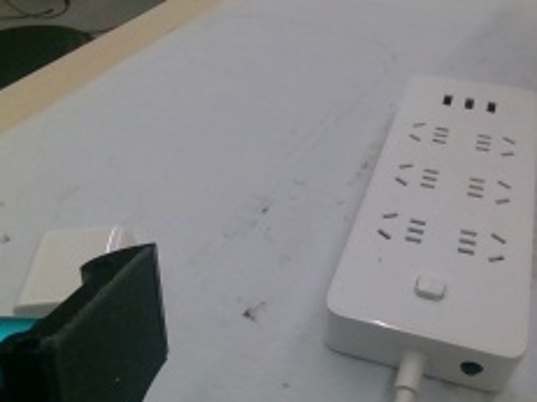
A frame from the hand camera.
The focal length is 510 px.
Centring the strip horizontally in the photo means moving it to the left.
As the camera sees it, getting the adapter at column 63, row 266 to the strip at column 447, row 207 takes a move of 19.9cm to the right, 3.0cm up and 0.1cm back.
